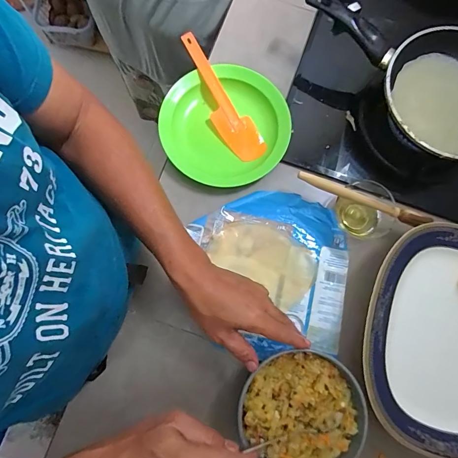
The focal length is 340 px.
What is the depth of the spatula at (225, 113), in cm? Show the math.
Edge pixels: (181, 35), (263, 155)
Physical size ~ 23.6 cm
Apparent size = sqrt((263 - 181)**2 + (155 - 35)**2) = 145 px
Depth = focal length * physical size / apparent size = 340 * 23.6 / 145 = 55.3 cm
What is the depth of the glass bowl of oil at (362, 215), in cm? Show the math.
Edge pixels: (334, 203), (395, 203)
Physical size ~ 9.5 cm
Apparent size = 395 - 334 = 61 px
Depth = focal length * physical size / apparent size = 340 * 9.5 / 61 = 53.0 cm
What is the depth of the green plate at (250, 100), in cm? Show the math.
Edge pixels: (157, 125), (291, 125)
Physical size ~ 21.6 cm
Apparent size = 291 - 157 = 134 px
Depth = focal length * physical size / apparent size = 340 * 21.6 / 134 = 54.8 cm
